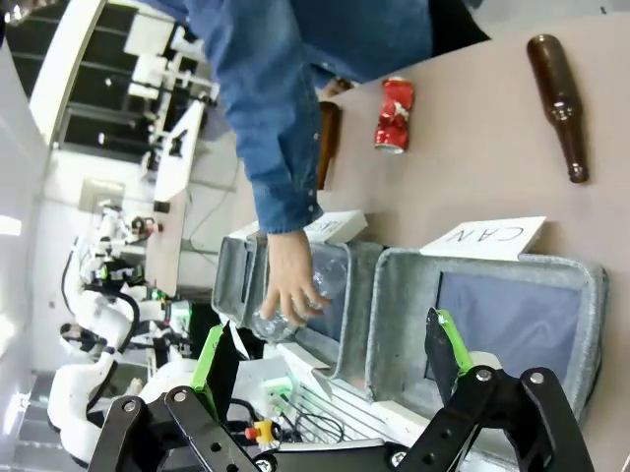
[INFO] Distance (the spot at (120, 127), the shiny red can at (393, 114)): 564.4 centimetres
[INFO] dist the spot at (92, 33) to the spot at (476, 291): 666.6 centimetres
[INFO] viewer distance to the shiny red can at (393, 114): 56.8 centimetres
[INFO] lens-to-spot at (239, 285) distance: 105.5 centimetres
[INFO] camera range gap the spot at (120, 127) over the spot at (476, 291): 447.0 centimetres
